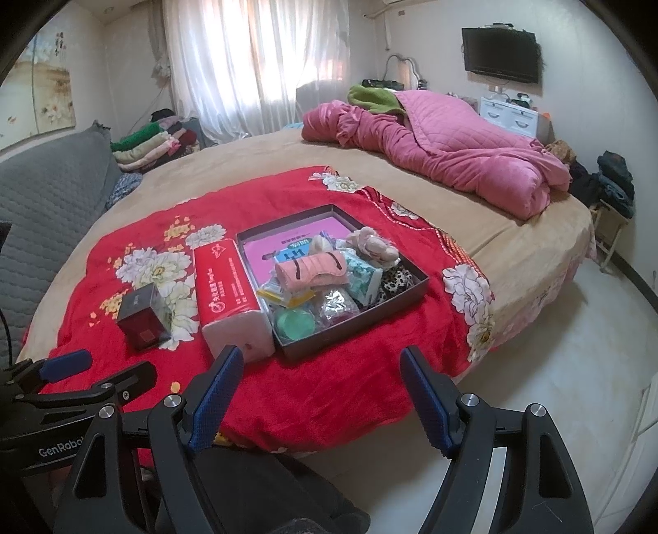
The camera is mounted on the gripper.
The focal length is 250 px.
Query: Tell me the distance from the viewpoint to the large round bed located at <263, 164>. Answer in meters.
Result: About 0.983 m from the camera.
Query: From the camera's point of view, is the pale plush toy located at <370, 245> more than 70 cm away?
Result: no
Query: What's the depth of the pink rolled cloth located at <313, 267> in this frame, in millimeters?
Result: The depth is 305 mm.
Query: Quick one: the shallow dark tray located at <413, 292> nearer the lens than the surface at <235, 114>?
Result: yes
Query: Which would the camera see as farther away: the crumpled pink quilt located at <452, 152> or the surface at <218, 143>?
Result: The surface at <218, 143> is deeper.
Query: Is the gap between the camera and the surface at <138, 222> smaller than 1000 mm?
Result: yes
